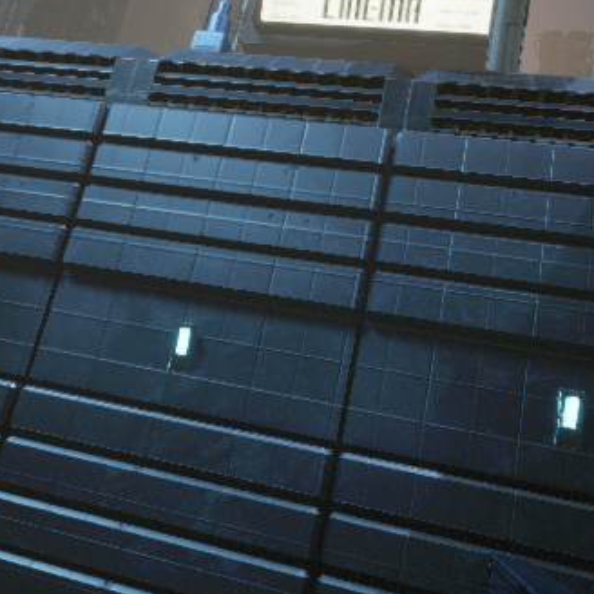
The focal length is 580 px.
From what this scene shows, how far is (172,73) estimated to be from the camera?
12.7m

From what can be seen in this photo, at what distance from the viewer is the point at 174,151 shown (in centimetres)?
1161

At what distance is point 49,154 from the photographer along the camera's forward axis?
1197 cm

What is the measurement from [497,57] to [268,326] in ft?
29.8

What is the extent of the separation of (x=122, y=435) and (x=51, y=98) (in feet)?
24.1

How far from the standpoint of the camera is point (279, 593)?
354 inches

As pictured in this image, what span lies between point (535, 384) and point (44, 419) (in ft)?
27.9

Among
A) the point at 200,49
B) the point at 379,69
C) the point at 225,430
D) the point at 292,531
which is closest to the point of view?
the point at 292,531

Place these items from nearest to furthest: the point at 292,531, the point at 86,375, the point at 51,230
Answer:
the point at 292,531, the point at 86,375, the point at 51,230

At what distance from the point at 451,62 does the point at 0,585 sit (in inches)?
977

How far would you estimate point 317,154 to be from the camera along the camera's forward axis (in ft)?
36.1

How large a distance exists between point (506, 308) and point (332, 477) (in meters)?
4.05

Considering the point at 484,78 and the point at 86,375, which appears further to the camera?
the point at 484,78

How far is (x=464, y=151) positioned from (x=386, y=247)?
2.30 metres

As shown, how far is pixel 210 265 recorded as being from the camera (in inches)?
422

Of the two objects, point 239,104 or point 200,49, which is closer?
point 239,104

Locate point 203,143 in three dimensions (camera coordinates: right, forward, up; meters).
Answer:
(-1.85, 11.47, 3.01)

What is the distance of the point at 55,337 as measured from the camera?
11037 mm

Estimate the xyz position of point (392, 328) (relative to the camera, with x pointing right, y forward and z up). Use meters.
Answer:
(1.64, 10.08, -0.56)

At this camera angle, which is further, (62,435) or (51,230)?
(51,230)

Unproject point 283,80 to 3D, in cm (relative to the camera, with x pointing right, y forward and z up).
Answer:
(-30, 1230, 457)

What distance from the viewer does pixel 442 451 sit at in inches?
370

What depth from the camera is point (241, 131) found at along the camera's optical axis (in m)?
11.4
